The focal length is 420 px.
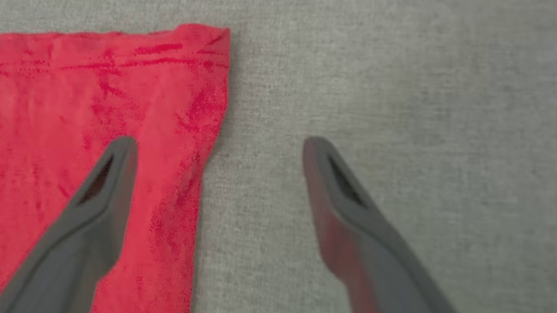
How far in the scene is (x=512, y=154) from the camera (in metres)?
0.176

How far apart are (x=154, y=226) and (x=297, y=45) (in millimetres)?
102

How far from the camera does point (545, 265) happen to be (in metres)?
0.170

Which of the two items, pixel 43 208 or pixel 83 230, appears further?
pixel 43 208

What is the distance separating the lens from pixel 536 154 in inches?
6.92

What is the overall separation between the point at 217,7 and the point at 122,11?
0.051 m

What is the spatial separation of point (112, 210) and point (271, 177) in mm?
101

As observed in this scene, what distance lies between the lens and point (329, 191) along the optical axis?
95 millimetres

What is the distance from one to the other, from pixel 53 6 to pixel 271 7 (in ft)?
0.389

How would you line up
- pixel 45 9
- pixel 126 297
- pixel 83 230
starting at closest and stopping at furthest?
pixel 83 230
pixel 126 297
pixel 45 9

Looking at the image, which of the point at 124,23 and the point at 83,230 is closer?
the point at 83,230

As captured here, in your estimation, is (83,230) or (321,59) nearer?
(83,230)

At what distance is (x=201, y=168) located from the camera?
0.594ft

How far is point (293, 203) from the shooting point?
0.580 feet

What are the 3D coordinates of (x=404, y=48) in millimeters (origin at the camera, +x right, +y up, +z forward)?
(53, 47, 186)

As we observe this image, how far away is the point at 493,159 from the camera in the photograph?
17.6 centimetres

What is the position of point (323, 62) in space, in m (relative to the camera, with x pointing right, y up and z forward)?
(0.019, 0.042, 0.187)

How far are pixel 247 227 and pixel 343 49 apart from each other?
88mm

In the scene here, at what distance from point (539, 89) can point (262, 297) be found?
13.8 centimetres

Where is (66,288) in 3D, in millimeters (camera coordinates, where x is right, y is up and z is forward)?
(-35, -22, 67)

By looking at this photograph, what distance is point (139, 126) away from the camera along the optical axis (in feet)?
0.612

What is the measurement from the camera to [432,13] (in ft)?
0.619

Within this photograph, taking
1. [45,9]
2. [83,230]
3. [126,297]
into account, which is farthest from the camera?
[45,9]
